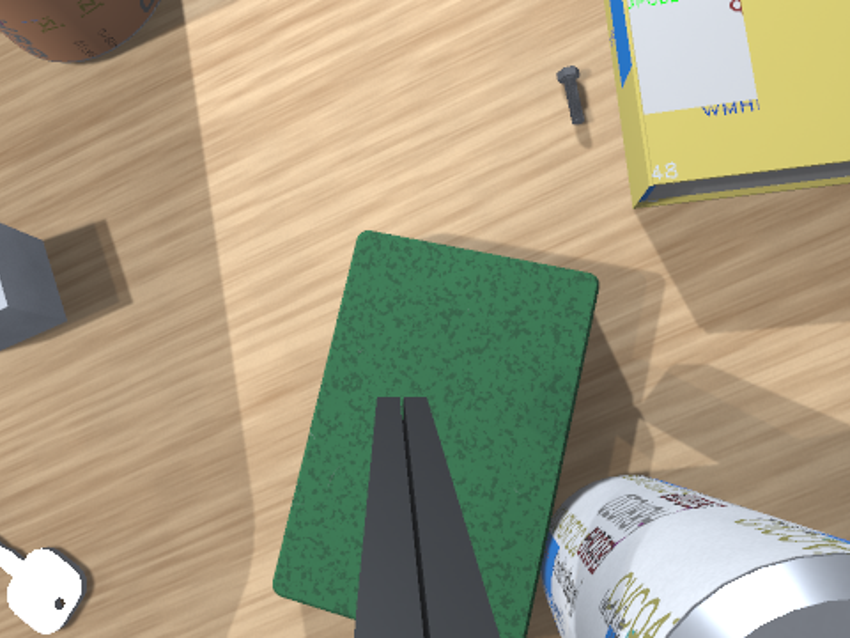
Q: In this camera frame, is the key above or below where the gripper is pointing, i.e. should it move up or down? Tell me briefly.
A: It's down.
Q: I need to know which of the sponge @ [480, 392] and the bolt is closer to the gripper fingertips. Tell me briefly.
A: Closest is the sponge.
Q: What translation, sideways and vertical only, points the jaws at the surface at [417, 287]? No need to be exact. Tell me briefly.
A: 8 mm to the right and 2 mm up, then it's aligned.
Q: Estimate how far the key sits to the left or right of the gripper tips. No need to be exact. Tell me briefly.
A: I'd say 118 mm to the left.
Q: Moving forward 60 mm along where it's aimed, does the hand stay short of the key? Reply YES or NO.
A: NO
